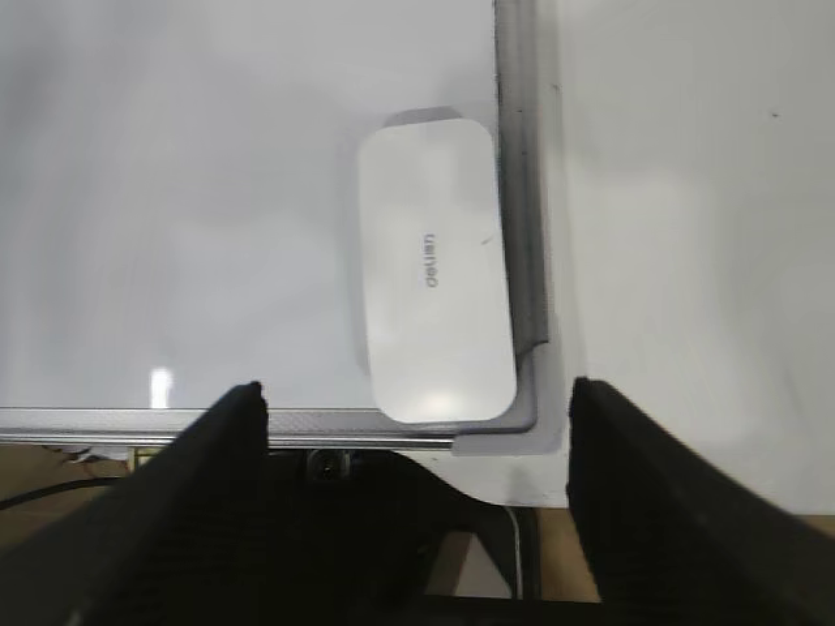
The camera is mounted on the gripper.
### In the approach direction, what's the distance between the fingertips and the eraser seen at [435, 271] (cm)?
15.6 centimetres

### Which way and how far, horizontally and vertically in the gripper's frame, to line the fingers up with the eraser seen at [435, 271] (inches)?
right by 0.5 inches; down by 1.4 inches

